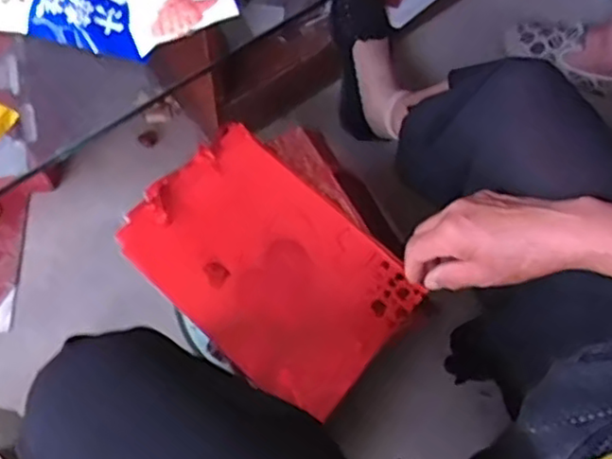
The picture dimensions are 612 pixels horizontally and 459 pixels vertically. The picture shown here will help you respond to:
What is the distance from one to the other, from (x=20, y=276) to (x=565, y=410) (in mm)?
698

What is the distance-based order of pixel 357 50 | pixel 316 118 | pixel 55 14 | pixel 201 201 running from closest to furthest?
pixel 55 14
pixel 201 201
pixel 357 50
pixel 316 118

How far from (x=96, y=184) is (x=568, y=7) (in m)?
0.809

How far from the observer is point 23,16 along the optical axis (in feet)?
1.572

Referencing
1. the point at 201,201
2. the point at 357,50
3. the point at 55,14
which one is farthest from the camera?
the point at 357,50

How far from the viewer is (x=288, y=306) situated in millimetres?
693

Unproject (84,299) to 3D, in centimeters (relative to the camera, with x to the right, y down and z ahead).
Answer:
(-29.4, 9.0, 90.9)

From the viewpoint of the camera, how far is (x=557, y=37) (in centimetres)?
103.3

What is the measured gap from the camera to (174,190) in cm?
71.8

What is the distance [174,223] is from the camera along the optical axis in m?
0.705

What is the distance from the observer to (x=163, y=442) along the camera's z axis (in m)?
0.386

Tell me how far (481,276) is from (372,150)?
486 millimetres

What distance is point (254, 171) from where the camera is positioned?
2.402ft

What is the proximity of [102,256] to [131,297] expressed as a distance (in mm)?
68

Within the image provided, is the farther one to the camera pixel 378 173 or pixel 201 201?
pixel 378 173

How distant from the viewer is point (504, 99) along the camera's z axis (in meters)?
0.532

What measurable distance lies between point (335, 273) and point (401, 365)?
0.892 ft

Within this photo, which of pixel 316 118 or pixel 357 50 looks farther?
pixel 316 118

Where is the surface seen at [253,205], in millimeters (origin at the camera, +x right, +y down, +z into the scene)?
(-56, -27, 720)

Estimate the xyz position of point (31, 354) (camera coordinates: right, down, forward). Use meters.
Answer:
(-0.354, 0.157, 0.890)

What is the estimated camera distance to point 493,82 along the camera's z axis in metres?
0.533

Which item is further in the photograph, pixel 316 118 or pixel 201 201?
pixel 316 118

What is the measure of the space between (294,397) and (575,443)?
1.015ft
